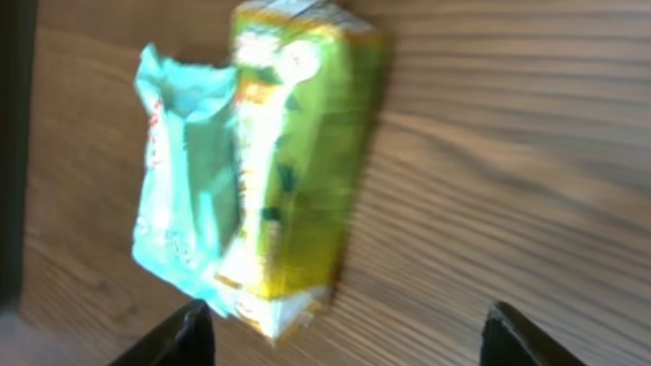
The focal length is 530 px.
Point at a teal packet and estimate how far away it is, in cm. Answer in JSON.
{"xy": [185, 224], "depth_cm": 25.3}
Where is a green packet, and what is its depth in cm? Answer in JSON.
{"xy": [308, 52], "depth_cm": 18.7}
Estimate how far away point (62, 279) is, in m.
0.398
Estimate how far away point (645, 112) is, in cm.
16.5
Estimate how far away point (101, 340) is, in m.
0.369
